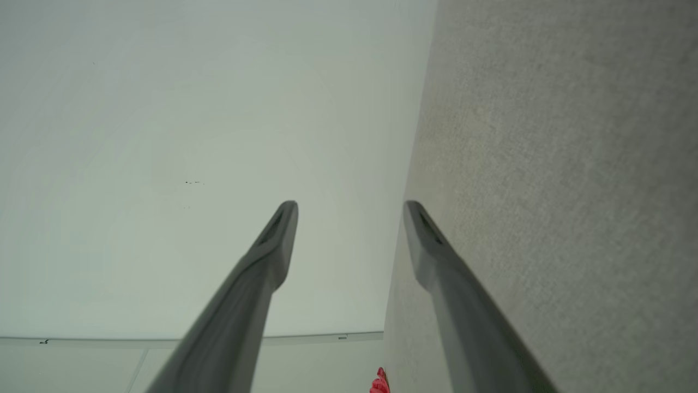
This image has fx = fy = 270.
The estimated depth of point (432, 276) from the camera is 7.8 centimeters.
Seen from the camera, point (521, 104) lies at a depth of 15.3 centimeters.
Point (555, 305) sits 13.4 centimeters from the camera.
